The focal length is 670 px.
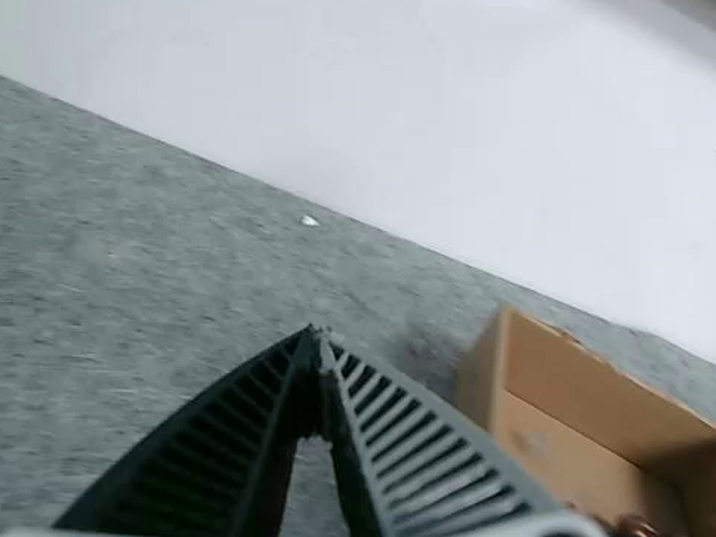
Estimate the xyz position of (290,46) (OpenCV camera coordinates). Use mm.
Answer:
(-43, -142, 422)

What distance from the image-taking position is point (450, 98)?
44.6 centimetres

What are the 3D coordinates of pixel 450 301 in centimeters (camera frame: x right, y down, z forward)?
(6.3, 2.2, 45.6)

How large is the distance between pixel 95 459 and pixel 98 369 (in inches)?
1.72

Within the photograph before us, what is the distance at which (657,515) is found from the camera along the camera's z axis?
1.203 ft

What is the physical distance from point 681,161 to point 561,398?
0.214 m

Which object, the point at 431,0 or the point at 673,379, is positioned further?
the point at 673,379

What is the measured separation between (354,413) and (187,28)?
0.369 meters

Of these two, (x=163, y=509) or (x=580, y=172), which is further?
(x=580, y=172)

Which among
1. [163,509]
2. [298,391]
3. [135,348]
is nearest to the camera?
[163,509]

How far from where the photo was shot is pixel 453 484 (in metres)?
0.088

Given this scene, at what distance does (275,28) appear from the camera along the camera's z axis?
41.5 cm

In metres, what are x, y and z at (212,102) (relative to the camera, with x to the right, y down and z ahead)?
(-0.097, -0.110, 0.440)

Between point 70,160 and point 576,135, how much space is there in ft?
1.086

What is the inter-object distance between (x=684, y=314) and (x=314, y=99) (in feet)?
1.165

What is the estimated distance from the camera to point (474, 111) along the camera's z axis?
1.485ft

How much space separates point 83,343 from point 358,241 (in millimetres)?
219

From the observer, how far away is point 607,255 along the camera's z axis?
0.522 m

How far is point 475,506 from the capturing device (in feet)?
0.275

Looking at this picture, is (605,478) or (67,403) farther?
(605,478)

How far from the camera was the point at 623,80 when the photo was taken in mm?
447

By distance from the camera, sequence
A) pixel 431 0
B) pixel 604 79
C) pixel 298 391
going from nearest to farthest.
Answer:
pixel 298 391 → pixel 431 0 → pixel 604 79

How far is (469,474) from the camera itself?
90 mm
